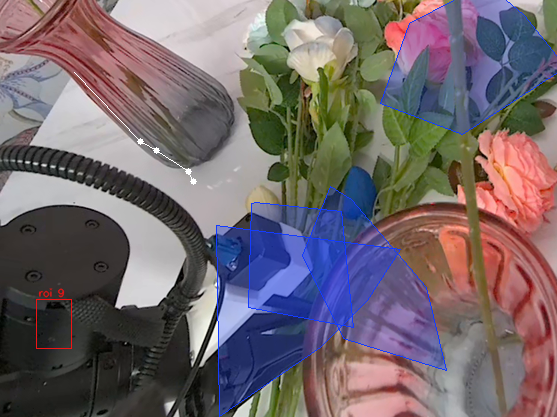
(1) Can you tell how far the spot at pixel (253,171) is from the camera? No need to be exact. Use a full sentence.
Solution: The distance from the camera to the spot at pixel (253,171) comes out to 56 cm.
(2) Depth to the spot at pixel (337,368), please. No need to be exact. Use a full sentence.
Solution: The spot at pixel (337,368) sits 20 cm from the camera.
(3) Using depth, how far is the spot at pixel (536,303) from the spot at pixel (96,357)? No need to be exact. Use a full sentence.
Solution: In the real scene, the spot at pixel (536,303) and the spot at pixel (96,357) are separated by 24 cm, point to point.
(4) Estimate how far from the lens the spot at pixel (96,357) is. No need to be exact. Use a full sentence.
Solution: The depth of the spot at pixel (96,357) is 31 cm.
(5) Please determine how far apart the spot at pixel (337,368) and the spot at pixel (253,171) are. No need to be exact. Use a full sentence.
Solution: distance from the spot at pixel (337,368) to the spot at pixel (253,171) is roughly 38 cm
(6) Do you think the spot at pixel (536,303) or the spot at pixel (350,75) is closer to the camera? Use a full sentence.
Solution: Looking at the spot at pixel (536,303) and the spot at pixel (350,75), the camera sits closer to the spot at pixel (536,303).
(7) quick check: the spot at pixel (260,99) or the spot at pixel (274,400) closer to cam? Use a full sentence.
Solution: When the spot at pixel (260,99) and the spot at pixel (274,400) are compared by distance to the camera, the closer is the spot at pixel (274,400).
